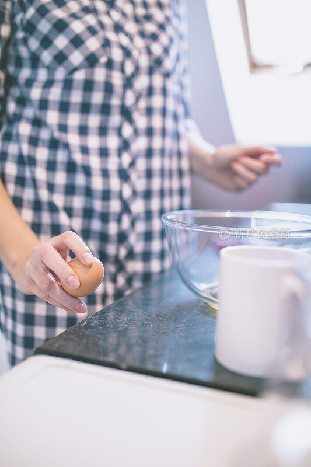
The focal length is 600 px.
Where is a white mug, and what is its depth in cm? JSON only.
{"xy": [255, 305], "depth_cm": 47.2}
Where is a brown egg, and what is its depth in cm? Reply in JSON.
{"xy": [85, 277], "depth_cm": 57.7}
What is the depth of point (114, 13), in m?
0.844
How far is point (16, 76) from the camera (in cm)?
82.3
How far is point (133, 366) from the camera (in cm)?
50.6
